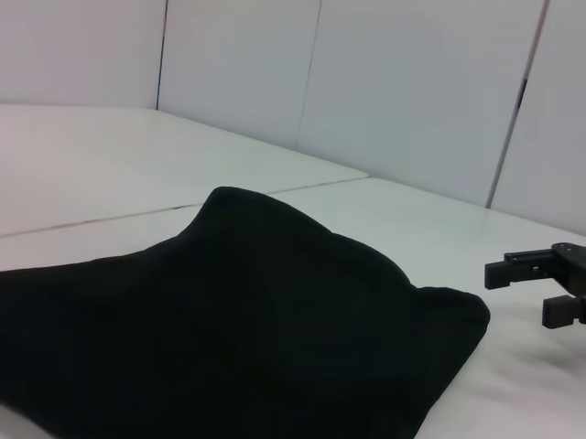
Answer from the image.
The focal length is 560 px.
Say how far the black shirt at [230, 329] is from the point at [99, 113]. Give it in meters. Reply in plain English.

Going straight from the black shirt at [230, 329] to the point at [99, 113] covers 0.811 meters.

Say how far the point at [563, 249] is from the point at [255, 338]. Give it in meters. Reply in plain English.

Going straight from the point at [563, 249] to the point at [255, 338] covers 0.254 meters.

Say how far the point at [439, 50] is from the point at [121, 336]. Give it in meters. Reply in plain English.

Going straight from the point at [439, 50] to the point at [121, 336] covers 0.731 meters.

